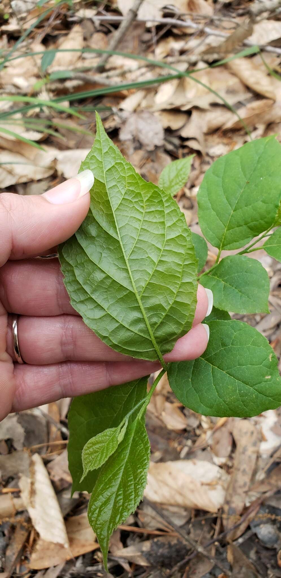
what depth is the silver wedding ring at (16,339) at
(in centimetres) approximately 24.4 centimeters
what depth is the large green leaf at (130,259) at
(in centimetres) approximately 18.8 centimeters
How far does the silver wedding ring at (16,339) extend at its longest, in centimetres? approximately 2.2 centimeters
